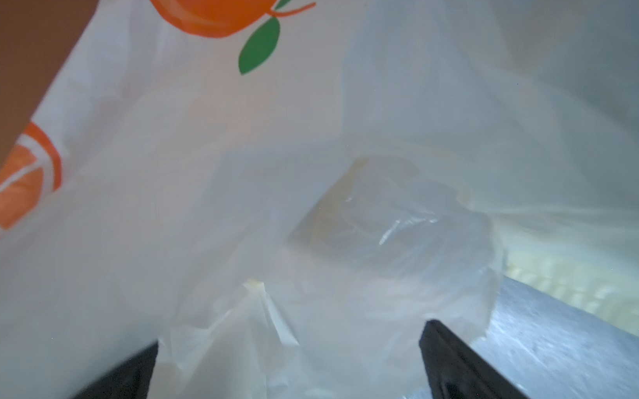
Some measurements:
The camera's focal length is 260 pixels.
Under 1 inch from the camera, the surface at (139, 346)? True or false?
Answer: false
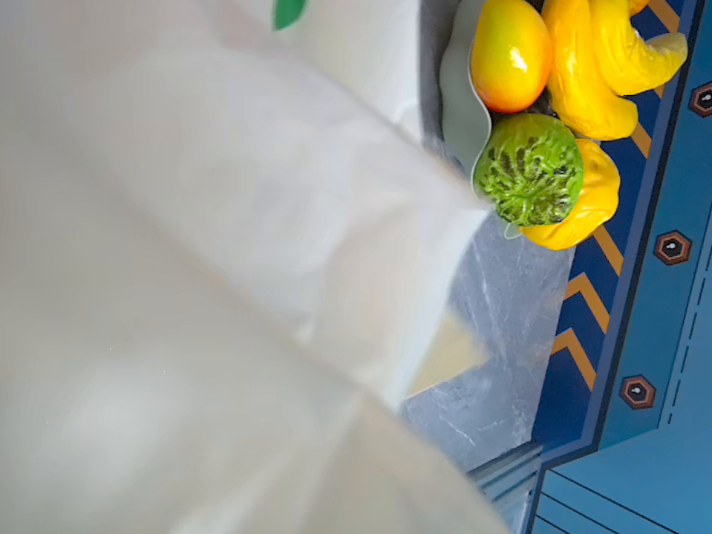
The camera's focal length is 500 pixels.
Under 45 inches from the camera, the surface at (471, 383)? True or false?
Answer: true
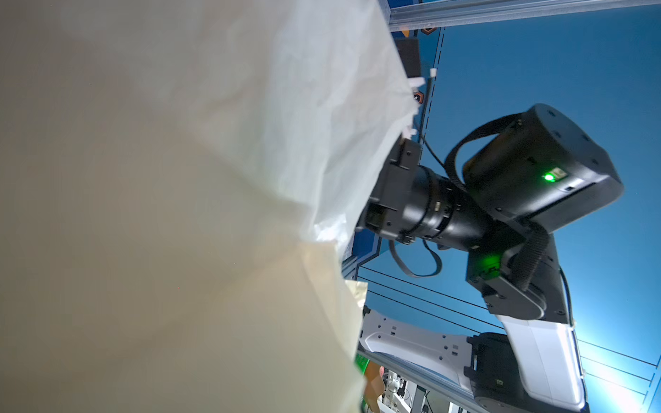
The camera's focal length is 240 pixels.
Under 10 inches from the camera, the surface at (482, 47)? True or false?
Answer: false
